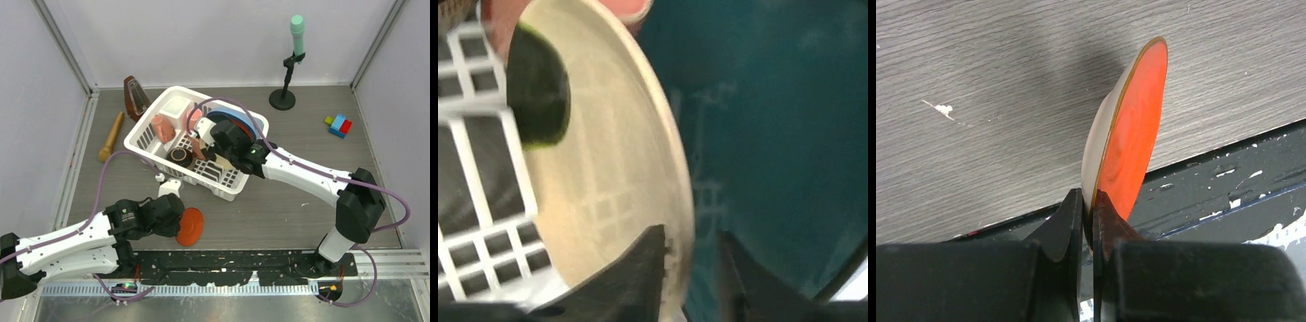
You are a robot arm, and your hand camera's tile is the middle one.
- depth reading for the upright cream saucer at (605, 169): 17.4 cm.
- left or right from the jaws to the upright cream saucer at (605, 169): Left.
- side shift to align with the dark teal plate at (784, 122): Right by 3.7 cm.
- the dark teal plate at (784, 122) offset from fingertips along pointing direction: 3.9 cm.
